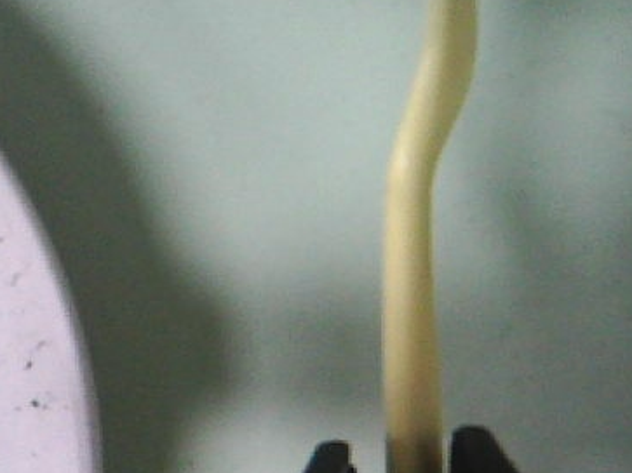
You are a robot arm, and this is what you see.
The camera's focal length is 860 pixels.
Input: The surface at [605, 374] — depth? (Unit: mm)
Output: The depth is 147 millimetres.
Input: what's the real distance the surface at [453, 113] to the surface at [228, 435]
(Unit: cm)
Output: About 7.2 centimetres.
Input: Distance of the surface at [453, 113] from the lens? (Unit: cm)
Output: Roughly 14.9 centimetres.
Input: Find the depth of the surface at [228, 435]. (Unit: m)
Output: 0.160 metres from the camera.
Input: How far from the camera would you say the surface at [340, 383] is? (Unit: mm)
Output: I'd say 156 millimetres.
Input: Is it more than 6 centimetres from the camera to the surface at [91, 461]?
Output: Yep.
